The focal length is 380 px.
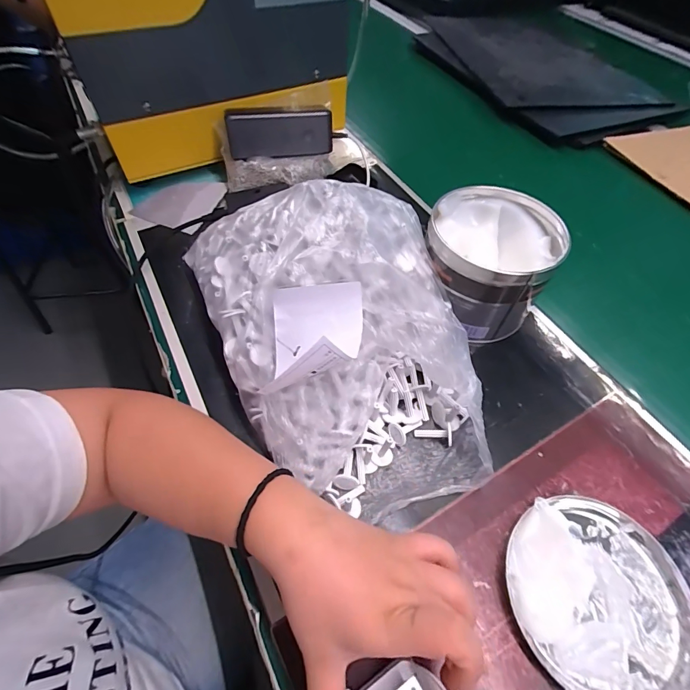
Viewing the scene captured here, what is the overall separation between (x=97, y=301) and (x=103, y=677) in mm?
1239

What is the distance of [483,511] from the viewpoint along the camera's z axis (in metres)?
0.31

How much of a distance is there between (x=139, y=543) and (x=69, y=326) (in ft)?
3.67

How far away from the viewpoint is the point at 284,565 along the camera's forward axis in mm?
216

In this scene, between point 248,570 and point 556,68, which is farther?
point 556,68

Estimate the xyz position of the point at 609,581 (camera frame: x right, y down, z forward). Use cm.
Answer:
(19.5, 17.4, 28.3)

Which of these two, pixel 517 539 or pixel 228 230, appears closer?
pixel 517 539

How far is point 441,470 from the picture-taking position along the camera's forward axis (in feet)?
1.07

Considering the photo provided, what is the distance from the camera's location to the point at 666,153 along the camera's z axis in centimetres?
66.7

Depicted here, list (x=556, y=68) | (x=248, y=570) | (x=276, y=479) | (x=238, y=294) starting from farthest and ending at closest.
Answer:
(x=556, y=68) > (x=238, y=294) > (x=248, y=570) > (x=276, y=479)

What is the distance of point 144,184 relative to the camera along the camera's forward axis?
0.54 metres

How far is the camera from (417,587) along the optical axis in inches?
8.59

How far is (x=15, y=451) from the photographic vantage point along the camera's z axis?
0.23 meters

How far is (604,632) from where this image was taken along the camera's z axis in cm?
26.2

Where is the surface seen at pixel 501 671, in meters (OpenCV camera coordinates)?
(0.103, 0.215, 0.252)

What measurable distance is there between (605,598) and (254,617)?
25.0cm

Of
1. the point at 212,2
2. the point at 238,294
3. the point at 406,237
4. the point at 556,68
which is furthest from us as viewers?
the point at 556,68

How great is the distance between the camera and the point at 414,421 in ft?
1.13

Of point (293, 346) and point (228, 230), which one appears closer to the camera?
point (293, 346)

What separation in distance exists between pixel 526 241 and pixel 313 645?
0.38 metres

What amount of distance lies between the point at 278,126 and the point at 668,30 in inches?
56.38

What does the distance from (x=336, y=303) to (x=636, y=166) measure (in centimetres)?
63.1

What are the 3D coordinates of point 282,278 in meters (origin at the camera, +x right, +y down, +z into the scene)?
(-0.052, -0.056, 0.319)
